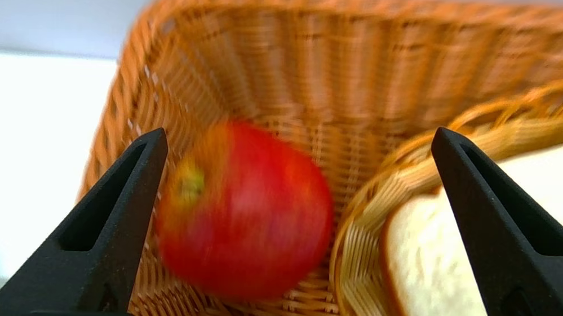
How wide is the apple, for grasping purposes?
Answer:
I'd say 2.9 inches.
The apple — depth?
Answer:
Roughly 5.5 inches.
